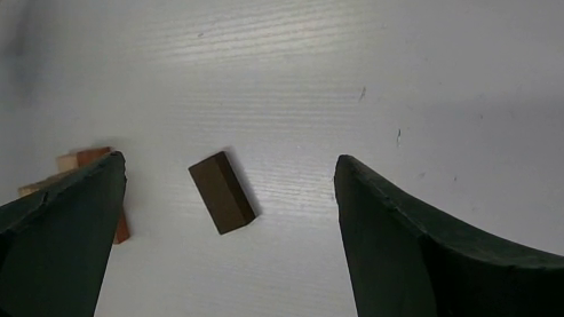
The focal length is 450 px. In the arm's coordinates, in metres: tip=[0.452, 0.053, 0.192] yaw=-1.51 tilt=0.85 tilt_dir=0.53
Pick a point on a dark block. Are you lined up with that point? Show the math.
Dark block: pixel (221, 192)
Spot straight below the gripper: (362, 102)
Offset right in the image ~ -0.104 m
Offset up in the image ~ -0.076 m
Image right, in the arm's axes = (cos(yaw), sin(yaw)) = (cos(-1.51), sin(-1.51)) = (0.061, -0.998)
Image up, in the arm's axes = (-sin(yaw), cos(yaw)) = (0.998, 0.061)
Move = offset right * image right + offset up * image up = -0.104 * (0.061, -0.998) + (-0.076) * (0.998, 0.061) = (-0.082, 0.099) m
Goal = tip + move = (0.452, 0.053) + (-0.082, 0.099) = (0.370, 0.152) m
Length of the move = sqrt((-0.082)**2 + 0.099**2) = 0.129 m
Lined up (within 0.02 m)? 0.129 >= 0.02, so no
